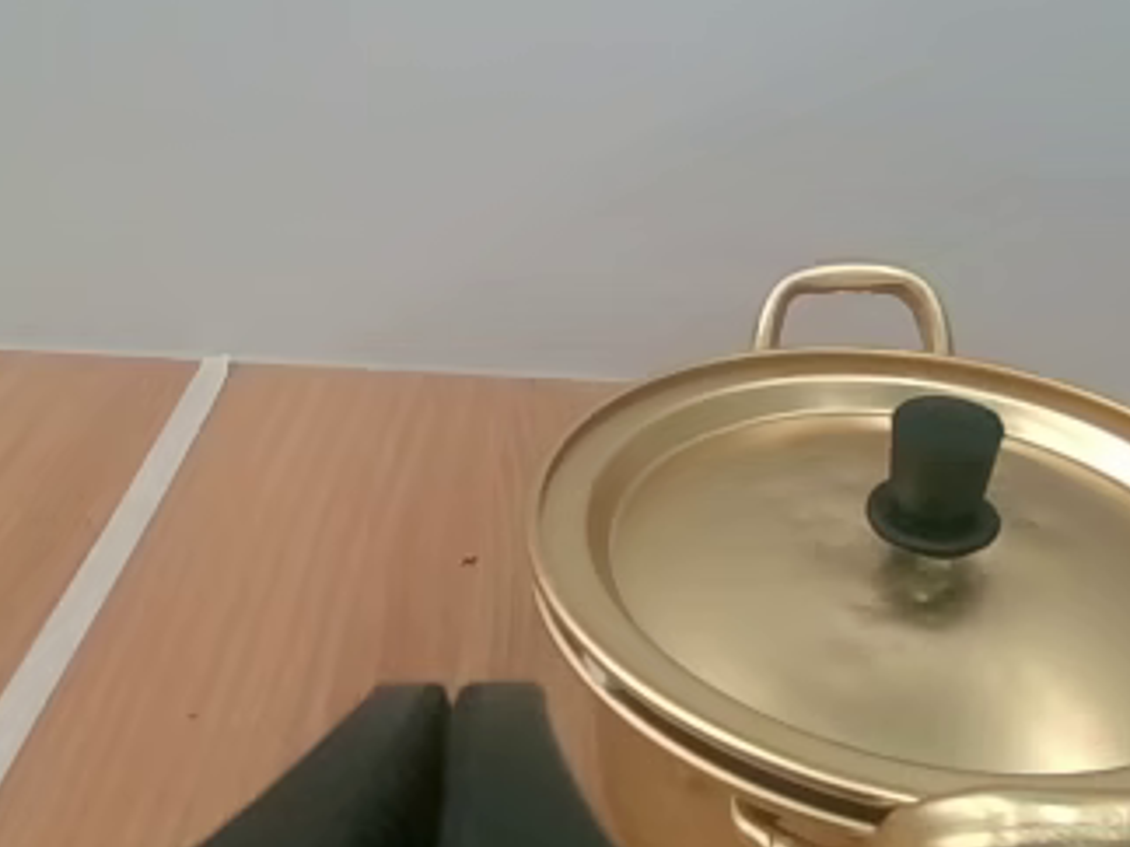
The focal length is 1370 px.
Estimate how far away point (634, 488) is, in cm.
31.7
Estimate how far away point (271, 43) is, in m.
0.45
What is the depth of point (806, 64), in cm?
44.5
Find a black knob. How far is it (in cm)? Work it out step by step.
Position in the image: (935, 470)
Edges: (930, 554), (937, 397)
Apparent span = sqrt((937 - 930)^2 + (554 - 397)^2) = 157 px
Actual span ≈ 3.3 cm
Distance = focal length * actual span / apparent span = 1370 * 3.3 / 157 = 28.8 cm
